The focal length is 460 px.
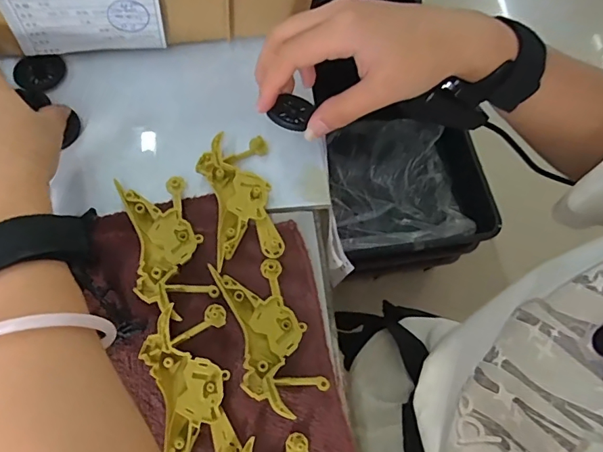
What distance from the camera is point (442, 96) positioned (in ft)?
1.139

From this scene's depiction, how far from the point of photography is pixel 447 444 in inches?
11.59

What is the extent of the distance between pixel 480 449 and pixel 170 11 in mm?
359

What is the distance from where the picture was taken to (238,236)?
12.61 inches

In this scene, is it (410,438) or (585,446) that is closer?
(585,446)

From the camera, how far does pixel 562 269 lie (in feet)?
0.929

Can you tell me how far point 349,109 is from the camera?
30.2 cm

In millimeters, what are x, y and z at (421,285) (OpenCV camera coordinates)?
(298, 148, 1175)

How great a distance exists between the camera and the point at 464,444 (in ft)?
0.940

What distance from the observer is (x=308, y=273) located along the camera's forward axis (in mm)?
333

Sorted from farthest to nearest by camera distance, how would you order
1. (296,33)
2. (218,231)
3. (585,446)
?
(218,231) > (296,33) > (585,446)

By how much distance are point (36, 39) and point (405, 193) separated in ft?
2.687

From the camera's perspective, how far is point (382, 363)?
0.446m

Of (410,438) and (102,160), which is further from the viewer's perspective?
(410,438)

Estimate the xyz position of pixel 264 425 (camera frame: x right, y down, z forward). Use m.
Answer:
(-0.024, 0.127, 0.293)

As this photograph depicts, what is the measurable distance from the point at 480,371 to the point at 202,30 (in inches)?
12.49

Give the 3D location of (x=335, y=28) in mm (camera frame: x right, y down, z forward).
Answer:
(20, -118, 278)

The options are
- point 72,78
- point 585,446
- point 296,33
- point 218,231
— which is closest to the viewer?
point 585,446

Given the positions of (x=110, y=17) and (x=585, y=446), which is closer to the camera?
(x=585, y=446)

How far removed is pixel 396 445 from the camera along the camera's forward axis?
1.286 ft

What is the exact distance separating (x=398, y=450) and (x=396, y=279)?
0.791 m

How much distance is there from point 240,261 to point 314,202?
0.074 metres

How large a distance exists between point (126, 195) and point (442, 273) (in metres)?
0.971
